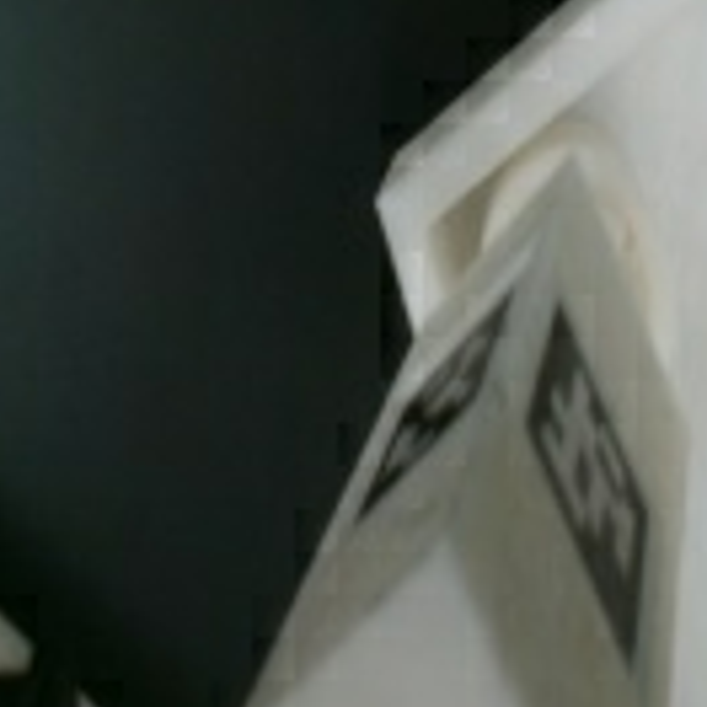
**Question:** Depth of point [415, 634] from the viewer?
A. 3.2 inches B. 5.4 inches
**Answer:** A

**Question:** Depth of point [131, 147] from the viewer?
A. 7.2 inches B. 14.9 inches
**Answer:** A

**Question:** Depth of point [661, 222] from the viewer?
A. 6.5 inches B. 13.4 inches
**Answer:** A

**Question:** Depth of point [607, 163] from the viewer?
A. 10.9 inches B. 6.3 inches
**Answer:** B

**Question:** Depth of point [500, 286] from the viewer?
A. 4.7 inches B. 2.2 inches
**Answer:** A

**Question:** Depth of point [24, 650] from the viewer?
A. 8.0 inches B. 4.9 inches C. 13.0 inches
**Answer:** A

